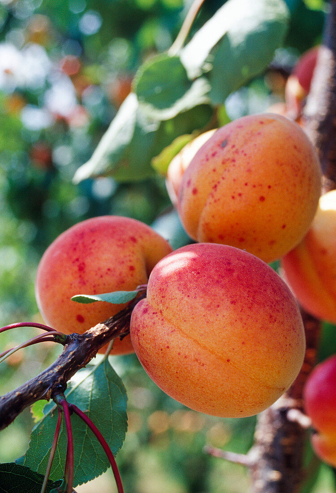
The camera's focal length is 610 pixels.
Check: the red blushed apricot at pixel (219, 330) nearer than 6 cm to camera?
no

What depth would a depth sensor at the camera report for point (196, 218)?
18.6 cm

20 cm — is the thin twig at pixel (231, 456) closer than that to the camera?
no

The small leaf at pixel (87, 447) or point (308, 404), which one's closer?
the small leaf at pixel (87, 447)

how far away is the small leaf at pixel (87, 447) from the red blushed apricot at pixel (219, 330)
5.0 cm

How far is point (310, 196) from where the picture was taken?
18.1 cm

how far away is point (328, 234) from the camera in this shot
19.9 cm

